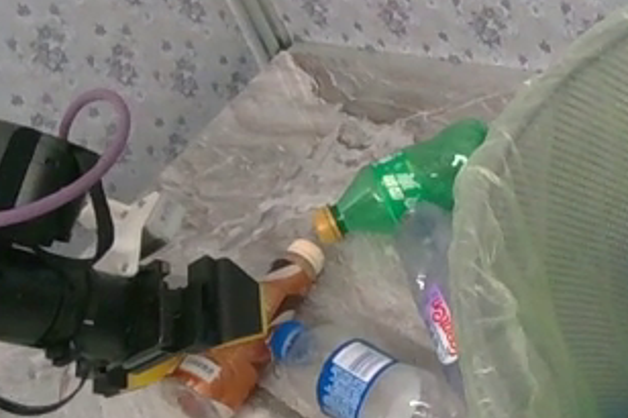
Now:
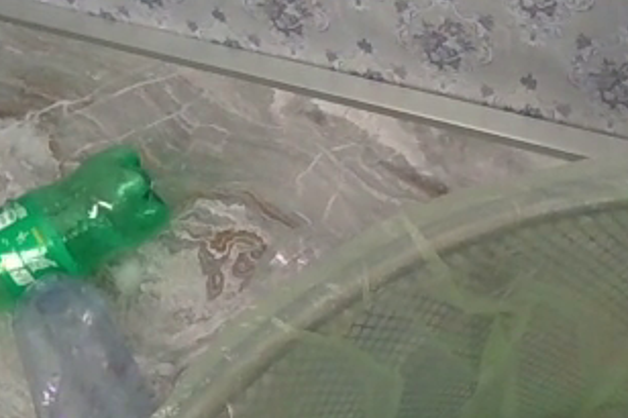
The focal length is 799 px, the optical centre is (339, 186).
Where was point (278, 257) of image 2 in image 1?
hidden
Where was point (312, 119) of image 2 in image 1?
hidden
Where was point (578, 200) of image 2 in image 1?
out of view
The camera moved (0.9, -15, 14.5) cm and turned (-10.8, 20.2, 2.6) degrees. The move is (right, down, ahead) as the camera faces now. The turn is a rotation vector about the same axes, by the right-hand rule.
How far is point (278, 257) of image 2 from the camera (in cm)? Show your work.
Same point in image 1: hidden, so can't triangulate
Depth ≈ 49.0 cm
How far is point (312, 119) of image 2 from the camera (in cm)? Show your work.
Same point in image 1: hidden, so can't triangulate
Depth ≈ 54.8 cm
